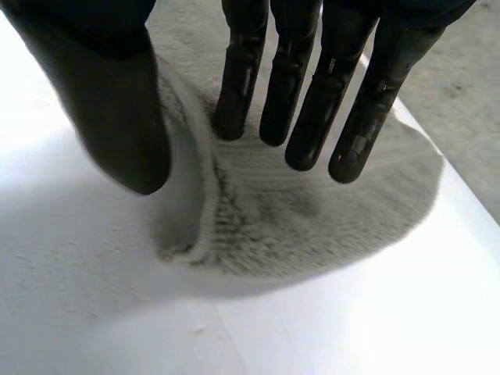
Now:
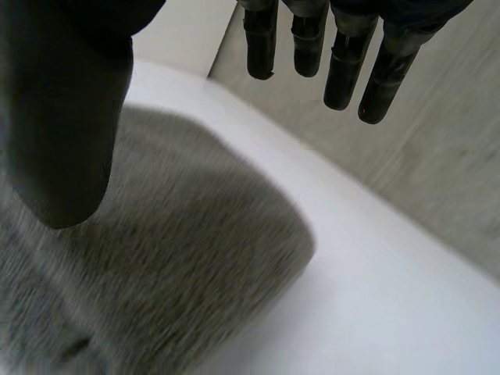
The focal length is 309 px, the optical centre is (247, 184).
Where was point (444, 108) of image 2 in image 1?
out of view
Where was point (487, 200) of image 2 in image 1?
[484, 109]
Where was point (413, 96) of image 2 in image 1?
out of view
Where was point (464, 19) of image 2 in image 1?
out of view
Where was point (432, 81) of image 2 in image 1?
out of view
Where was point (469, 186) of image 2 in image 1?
[471, 91]
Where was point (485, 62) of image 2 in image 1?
out of view
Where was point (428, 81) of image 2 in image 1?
out of view
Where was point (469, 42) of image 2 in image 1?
out of view
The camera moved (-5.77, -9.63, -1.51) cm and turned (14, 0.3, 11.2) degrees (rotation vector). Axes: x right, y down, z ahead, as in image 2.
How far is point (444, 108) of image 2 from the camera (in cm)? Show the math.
In image 1: out of view, so can't triangulate
Depth by eye: about 54.2 cm
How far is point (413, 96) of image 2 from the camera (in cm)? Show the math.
In image 1: out of view, so can't triangulate
Depth by eye: about 57.0 cm
